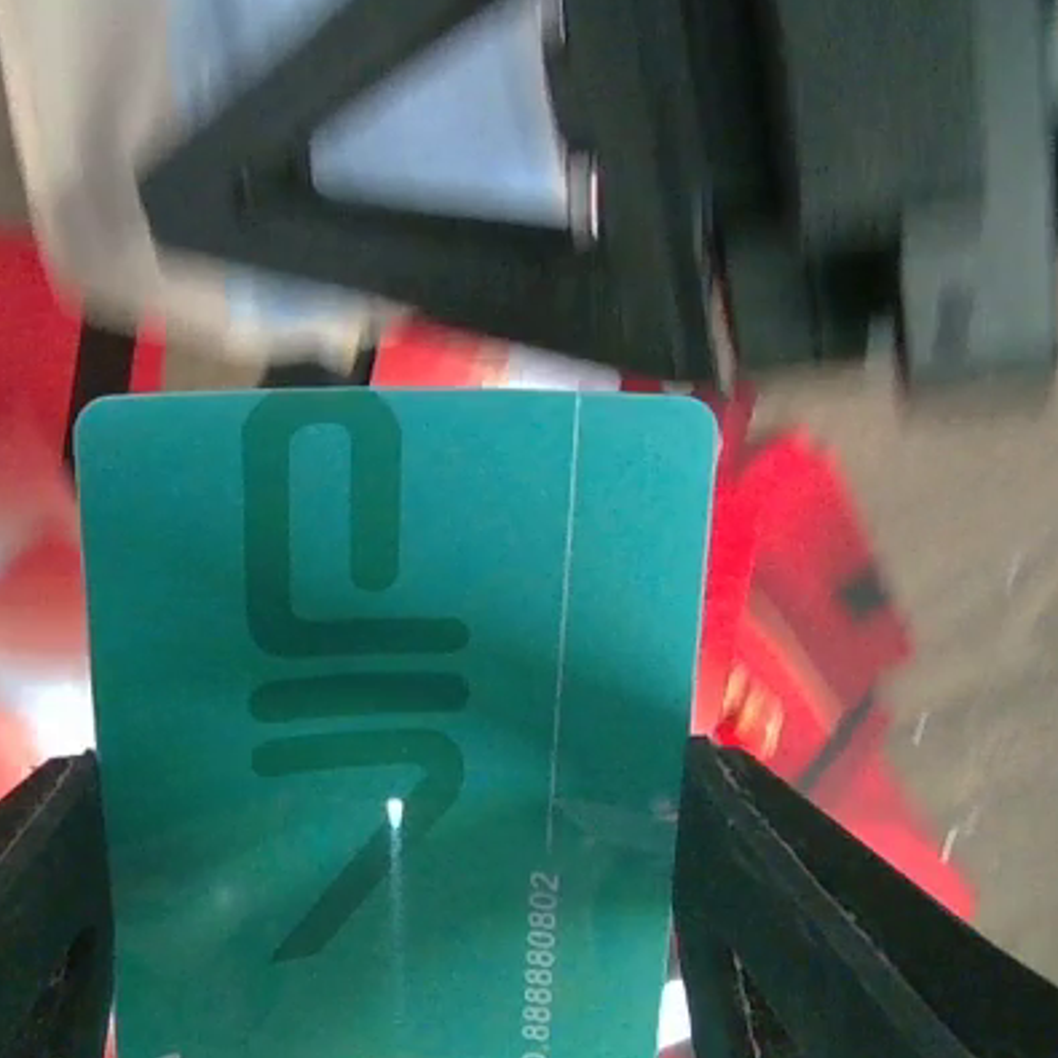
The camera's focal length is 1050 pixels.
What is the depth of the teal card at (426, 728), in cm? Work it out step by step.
True size: about 5.1 cm
Endpoints: (97, 728), (687, 728)
Size in the image = 687 - 97 = 590 px
Distance from the camera = focal length * true size / size in the image = 1050 * 5.1 / 590 = 9.1 cm
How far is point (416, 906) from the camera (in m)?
0.094
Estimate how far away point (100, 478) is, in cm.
8.7
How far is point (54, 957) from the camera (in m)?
0.080
